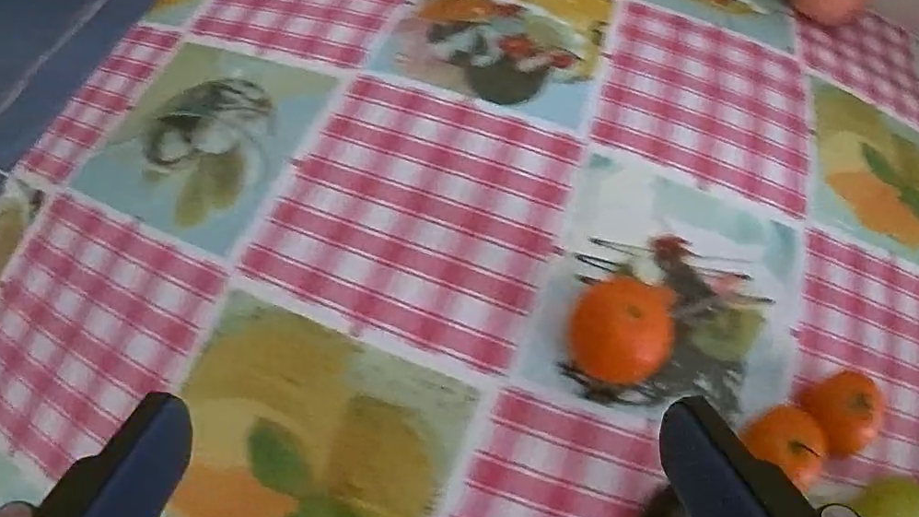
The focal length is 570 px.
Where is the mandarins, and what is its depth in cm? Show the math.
Pixel: (622, 329)
Opposite edges: (602, 383), (639, 279)
Apparent span = sqrt((639 - 602)**2 + (383 - 279)**2) = 110 px
Physical span ~ 4.0 cm
Distance = focal length * physical span / apparent span = 570 * 4.0 / 110 = 20.7 cm
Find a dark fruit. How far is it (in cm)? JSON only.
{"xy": [665, 516], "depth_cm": 16.6}
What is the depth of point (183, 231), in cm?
25.0
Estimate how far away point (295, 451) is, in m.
0.20
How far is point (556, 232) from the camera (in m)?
0.24
